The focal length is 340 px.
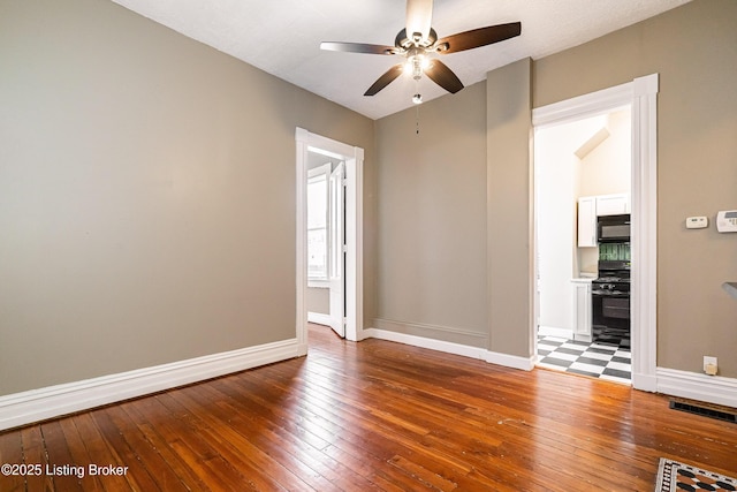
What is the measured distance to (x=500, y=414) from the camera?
2400 mm

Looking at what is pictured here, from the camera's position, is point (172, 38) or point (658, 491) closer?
point (658, 491)

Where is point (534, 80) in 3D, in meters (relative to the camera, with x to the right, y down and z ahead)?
(1.70, -1.69, 3.43)

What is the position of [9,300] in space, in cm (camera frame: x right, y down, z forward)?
(-236, 36, 221)

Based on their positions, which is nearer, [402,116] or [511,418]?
[511,418]

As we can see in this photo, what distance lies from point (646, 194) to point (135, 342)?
437 cm

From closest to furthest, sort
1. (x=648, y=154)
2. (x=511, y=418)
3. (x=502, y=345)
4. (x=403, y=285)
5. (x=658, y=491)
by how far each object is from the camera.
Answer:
(x=658, y=491) → (x=511, y=418) → (x=648, y=154) → (x=502, y=345) → (x=403, y=285)

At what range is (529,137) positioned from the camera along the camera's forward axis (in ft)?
11.1

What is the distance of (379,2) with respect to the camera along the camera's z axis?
2.60 meters

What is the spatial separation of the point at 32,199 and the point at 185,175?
1032mm

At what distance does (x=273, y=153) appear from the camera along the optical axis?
3668 millimetres

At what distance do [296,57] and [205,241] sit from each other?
2.01 meters

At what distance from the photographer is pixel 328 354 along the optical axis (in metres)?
3.92

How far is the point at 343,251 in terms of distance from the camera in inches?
188

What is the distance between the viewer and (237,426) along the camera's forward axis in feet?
7.29

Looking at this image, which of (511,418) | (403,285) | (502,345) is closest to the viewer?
(511,418)

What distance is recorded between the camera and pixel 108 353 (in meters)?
2.59

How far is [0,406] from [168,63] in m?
2.81

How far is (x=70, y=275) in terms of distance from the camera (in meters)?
2.45

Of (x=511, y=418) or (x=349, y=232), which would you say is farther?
(x=349, y=232)

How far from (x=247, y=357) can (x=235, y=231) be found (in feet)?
4.20

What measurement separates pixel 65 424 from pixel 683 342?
15.0 ft

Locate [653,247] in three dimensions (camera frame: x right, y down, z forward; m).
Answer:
(2.34, 0.01, 2.77)
